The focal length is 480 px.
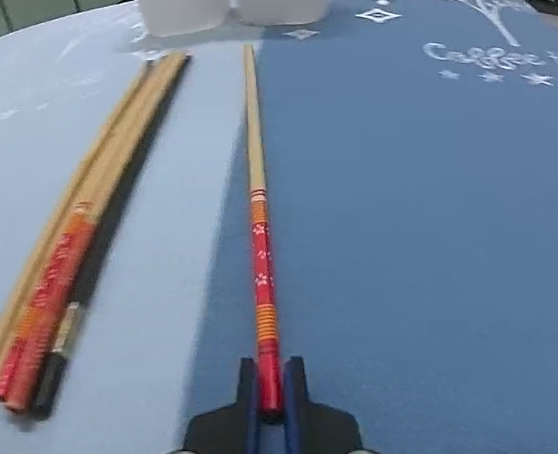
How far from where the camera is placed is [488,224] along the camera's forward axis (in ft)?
0.540

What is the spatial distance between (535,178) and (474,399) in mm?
109

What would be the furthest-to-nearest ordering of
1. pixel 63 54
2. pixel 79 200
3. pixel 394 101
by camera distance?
pixel 63 54 > pixel 394 101 > pixel 79 200

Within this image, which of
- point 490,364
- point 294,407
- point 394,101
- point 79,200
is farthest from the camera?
point 394,101

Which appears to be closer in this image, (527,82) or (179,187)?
(179,187)

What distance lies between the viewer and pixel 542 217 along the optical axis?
16.4 centimetres

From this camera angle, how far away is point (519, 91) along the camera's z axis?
0.764 feet

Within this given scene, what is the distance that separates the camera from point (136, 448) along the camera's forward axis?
0.388 feet

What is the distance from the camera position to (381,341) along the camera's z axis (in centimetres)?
13.6

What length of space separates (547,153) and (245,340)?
0.525ft

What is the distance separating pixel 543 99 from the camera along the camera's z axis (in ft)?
0.741

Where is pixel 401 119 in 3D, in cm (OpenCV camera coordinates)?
(5.9, -5.3, 22.0)

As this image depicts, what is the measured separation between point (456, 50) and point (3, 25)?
1741mm

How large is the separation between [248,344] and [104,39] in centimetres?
32.4

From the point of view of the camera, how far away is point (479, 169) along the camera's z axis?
0.188m

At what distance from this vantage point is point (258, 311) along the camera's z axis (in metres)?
0.143

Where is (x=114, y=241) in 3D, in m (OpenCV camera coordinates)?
(-0.065, 0.005, 0.180)

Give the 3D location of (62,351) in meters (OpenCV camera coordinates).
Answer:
(-0.071, 0.040, 0.139)

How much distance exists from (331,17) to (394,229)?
8.79 inches

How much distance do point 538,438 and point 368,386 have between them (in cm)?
5.2

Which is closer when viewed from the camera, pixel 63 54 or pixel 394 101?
pixel 394 101

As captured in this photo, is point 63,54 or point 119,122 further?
point 63,54

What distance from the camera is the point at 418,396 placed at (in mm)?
122
